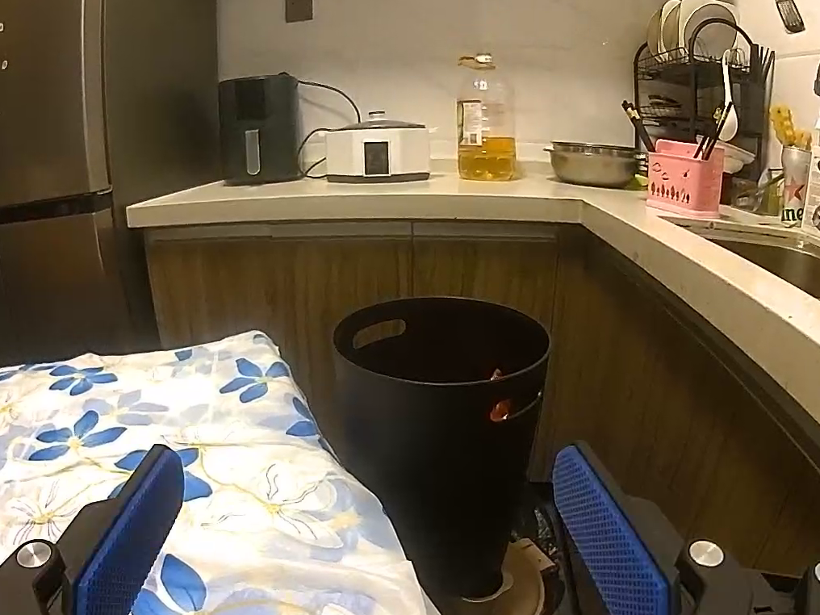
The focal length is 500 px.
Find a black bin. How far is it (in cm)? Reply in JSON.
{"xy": [443, 430], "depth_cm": 41.7}
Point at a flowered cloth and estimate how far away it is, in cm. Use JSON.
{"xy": [241, 519], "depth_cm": 35.1}
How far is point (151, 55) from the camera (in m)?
1.029
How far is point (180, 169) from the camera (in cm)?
125.0
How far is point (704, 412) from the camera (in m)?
0.443
